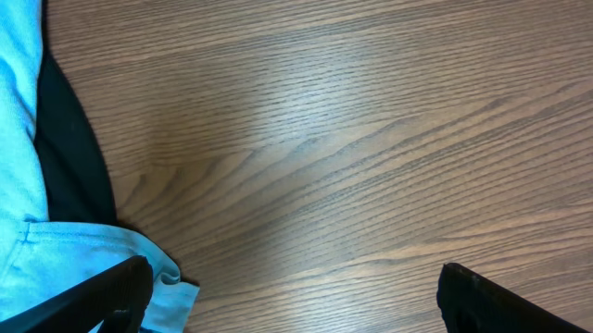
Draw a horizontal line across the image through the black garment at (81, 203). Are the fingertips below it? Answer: Yes.
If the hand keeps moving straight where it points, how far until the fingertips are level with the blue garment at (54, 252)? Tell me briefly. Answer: Still 99 millimeters.
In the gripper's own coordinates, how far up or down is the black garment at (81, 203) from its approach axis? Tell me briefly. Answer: You'd move 54 millimeters down.
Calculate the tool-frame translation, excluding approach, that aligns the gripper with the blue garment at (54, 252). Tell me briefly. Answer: Move the gripper 180 millimeters left and 82 millimeters down.
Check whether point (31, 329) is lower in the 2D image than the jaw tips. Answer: Yes.
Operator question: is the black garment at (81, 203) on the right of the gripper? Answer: No
